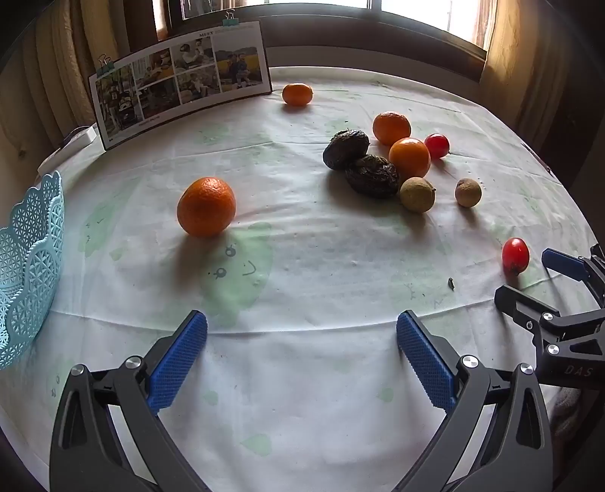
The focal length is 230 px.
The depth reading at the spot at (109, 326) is 10.7 cm.
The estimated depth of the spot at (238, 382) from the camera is 9.7 cm.
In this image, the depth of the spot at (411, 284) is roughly 12.7 cm.
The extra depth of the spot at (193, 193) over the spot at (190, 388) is 3.2 cm.
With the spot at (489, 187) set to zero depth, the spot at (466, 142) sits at 6.0 cm.
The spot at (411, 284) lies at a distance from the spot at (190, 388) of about 13.7 cm.
